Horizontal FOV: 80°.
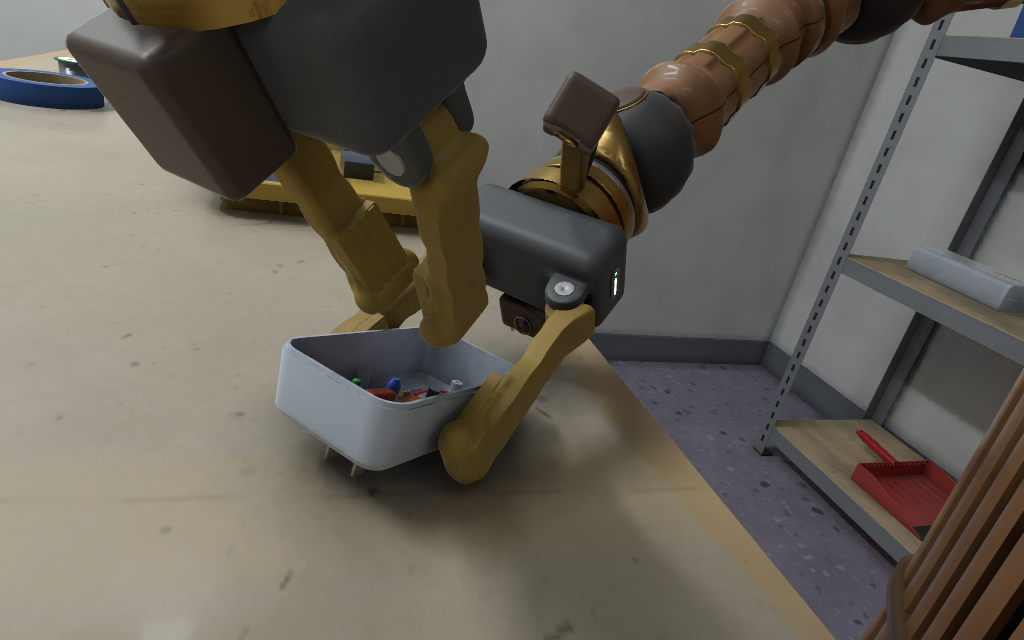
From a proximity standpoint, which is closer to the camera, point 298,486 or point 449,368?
point 298,486

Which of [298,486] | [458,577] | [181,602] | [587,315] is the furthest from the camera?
[587,315]

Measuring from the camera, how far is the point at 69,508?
20.0 centimetres

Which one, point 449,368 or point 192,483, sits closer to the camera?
point 192,483

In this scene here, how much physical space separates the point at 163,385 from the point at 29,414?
0.047m

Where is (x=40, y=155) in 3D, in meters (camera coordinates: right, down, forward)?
(-0.413, -0.144, 0.533)

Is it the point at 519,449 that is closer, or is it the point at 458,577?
the point at 458,577

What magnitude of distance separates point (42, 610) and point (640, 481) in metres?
0.214

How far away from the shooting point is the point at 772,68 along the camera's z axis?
0.410 metres

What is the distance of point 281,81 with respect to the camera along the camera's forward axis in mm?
129

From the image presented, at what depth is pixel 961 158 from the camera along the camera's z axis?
1642mm

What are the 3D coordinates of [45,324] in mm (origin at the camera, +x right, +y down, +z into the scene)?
(-226, 2, 295)

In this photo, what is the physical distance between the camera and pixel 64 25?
50.93 inches

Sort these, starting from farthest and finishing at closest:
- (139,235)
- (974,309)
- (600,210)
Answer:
(974,309) > (139,235) > (600,210)

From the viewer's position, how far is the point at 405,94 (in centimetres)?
13.1

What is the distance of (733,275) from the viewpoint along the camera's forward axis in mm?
2090

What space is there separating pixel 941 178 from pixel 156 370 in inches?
78.75

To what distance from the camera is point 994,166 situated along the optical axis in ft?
5.011

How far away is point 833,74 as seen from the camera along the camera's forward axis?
1.854 m

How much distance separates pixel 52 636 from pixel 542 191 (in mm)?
246

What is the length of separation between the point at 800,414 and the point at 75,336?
6.834ft

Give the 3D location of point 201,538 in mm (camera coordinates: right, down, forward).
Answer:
(-101, 71, 199)

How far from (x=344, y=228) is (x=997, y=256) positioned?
1.855m
